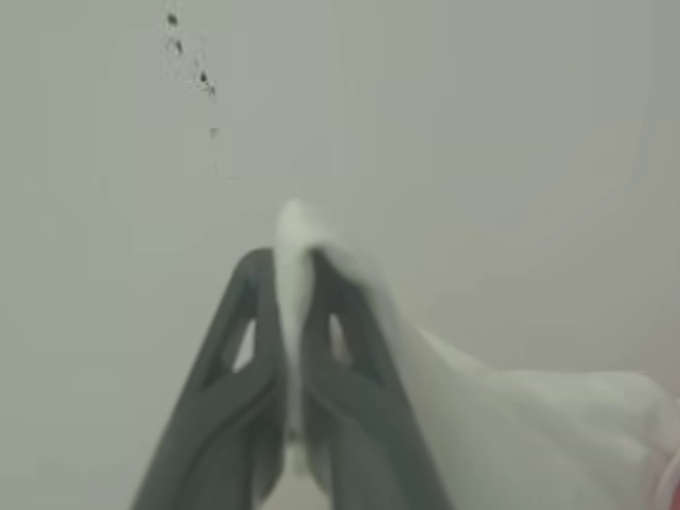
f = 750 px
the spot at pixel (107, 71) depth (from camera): 34 cm
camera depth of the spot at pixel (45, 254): 35 cm
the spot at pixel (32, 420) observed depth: 36 cm
